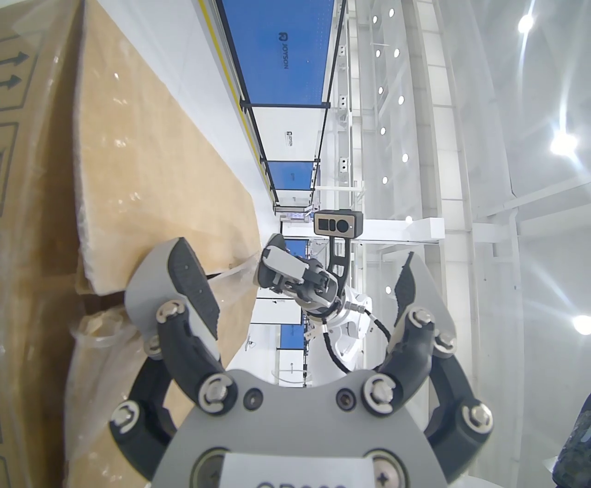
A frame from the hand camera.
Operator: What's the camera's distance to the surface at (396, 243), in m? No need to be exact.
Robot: About 6.00 meters.
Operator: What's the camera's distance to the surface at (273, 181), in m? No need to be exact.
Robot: About 4.49 meters.
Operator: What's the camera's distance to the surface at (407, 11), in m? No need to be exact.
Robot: About 5.58 meters.
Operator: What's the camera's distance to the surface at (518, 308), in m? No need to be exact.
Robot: About 3.62 meters.
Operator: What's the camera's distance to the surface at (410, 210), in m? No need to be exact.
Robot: About 6.10 meters.
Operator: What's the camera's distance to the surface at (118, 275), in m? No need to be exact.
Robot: About 0.08 meters.
